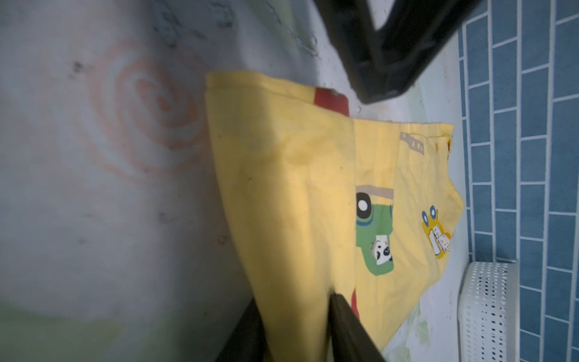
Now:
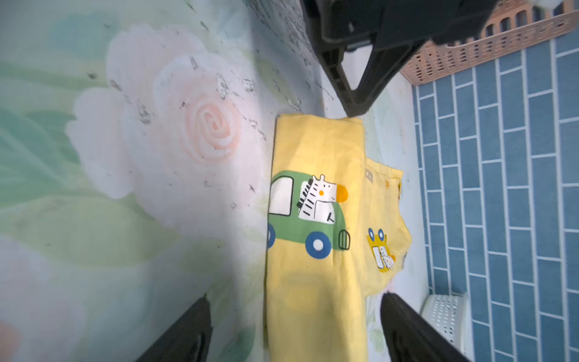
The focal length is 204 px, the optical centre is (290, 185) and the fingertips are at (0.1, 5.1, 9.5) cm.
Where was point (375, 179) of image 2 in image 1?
[426, 147]
